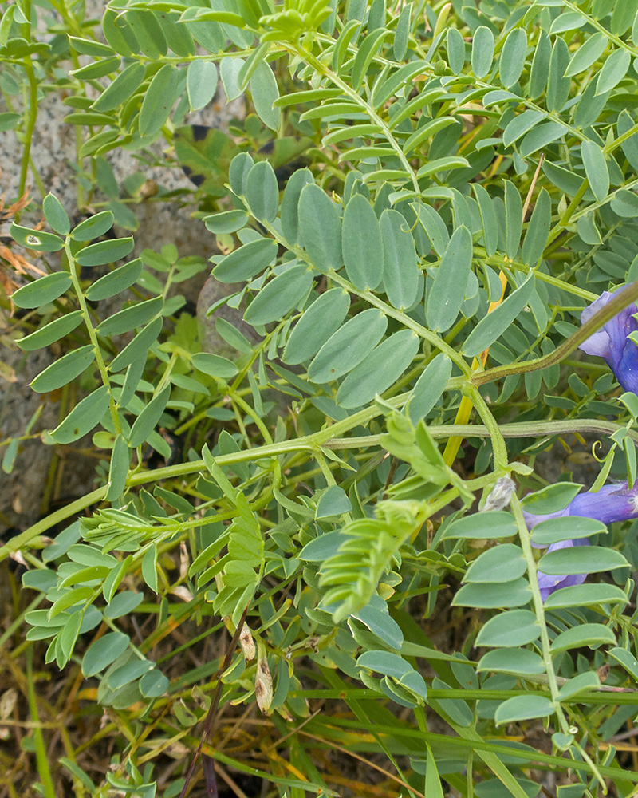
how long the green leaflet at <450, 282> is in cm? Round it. Roughly 2 centimetres
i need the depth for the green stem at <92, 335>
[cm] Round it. Roughly 20 centimetres
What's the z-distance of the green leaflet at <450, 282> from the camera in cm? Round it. Roughly 18 centimetres
